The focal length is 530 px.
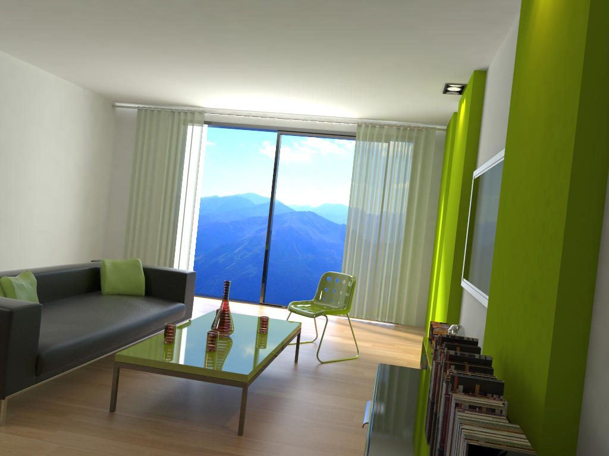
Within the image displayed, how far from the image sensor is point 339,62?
4589mm

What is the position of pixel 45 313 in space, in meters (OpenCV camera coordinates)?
(-1.87, 0.62, 3.81)

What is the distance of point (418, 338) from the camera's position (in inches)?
243

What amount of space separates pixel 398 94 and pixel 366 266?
7.90 ft

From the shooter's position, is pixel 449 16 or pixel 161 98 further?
pixel 161 98

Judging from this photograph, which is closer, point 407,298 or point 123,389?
point 123,389

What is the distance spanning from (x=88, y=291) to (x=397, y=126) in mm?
4227

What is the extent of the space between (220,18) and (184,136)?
12.1ft

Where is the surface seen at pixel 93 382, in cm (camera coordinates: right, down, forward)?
(-143, 104, 356)

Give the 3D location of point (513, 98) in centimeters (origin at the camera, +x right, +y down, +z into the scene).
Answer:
(102, -63, 257)

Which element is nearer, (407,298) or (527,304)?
(527,304)

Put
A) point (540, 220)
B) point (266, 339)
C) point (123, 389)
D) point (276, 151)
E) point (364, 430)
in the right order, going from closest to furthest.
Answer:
point (540, 220) → point (364, 430) → point (123, 389) → point (266, 339) → point (276, 151)

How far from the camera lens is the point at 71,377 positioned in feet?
11.8

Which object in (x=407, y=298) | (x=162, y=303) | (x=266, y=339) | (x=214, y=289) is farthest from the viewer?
(x=214, y=289)

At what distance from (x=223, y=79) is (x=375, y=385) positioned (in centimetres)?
422

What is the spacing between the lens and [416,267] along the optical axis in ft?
22.3

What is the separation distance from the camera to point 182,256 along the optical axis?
289 inches

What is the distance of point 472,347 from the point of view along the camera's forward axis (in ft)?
7.01

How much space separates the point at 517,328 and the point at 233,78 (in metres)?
4.29

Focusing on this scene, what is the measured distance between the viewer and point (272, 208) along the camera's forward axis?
731 centimetres

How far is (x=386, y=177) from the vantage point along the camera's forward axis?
22.5ft

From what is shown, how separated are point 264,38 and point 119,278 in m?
2.50

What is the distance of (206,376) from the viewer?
299 cm
